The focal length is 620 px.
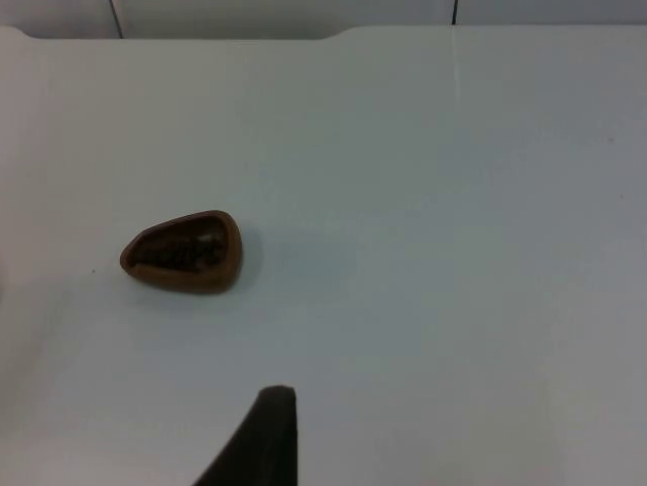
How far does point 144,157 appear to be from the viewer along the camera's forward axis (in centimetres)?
59.4

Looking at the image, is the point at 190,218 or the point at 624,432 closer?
the point at 624,432

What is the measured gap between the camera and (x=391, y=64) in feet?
2.231

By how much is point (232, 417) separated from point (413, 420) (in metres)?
0.121

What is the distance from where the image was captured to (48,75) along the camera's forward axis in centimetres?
69.1

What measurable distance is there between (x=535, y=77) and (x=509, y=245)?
0.237m

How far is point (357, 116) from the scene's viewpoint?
0.624m

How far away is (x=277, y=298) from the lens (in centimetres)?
47.9

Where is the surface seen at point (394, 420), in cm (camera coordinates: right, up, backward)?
(4.7, -11.7, -40.9)

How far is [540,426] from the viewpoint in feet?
1.321

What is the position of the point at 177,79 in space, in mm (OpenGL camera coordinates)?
(-157, 175, -677)

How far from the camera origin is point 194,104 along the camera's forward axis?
0.647 meters

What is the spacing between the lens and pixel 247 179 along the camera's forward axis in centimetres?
56.9

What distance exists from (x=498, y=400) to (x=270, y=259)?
0.677 feet

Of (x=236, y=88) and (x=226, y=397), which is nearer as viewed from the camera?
(x=226, y=397)

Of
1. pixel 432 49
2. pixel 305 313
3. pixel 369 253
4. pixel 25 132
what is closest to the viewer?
pixel 305 313

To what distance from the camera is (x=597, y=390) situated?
1.369 ft

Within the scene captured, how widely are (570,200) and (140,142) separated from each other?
1.313 ft

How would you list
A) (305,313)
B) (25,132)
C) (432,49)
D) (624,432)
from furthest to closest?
1. (432,49)
2. (25,132)
3. (305,313)
4. (624,432)

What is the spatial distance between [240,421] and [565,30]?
1.864 feet

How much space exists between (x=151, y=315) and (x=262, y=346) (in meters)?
0.093

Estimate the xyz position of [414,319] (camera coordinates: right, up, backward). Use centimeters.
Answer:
(6.8, -5.7, -46.1)

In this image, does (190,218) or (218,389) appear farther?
(190,218)
